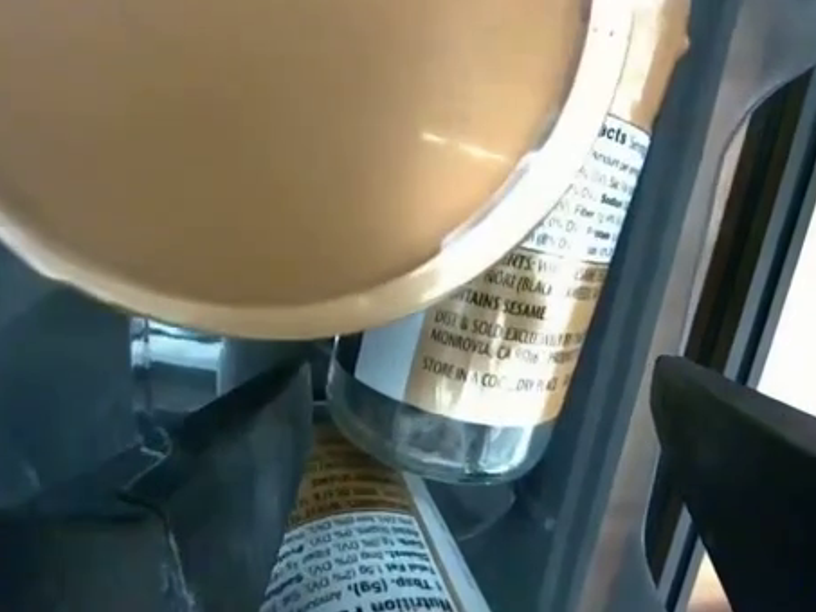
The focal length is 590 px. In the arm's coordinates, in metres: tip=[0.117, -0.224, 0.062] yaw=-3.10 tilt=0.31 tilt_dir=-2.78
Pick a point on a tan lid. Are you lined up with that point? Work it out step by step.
Tan lid: pixel (233, 137)
Spot straight below the gripper: (404, 288)
Offset right in the image ≈ -0.042 m
Offset up in the image ≈ 0.046 m
Image right, in the arm's axes = (cos(yaw), sin(yaw)) = (cos(-3.10), sin(-3.10)) = (-0.999, -0.042)
Image up, in the arm's axes = (-sin(yaw), cos(yaw)) = (0.042, -0.999)
Move = offset right * image right + offset up * image up = -0.042 * (-0.999, -0.042) + 0.046 * (0.042, -0.999) = (0.044, -0.044) m
New position = tip + move = (0.117, -0.224) + (0.044, -0.044) = (0.161, -0.268) m
Distance to move = sqrt(0.044^2 + (-0.044)^2) = 0.062 m
Lined up (within 0.02 m)? 0.062 >= 0.02, so no
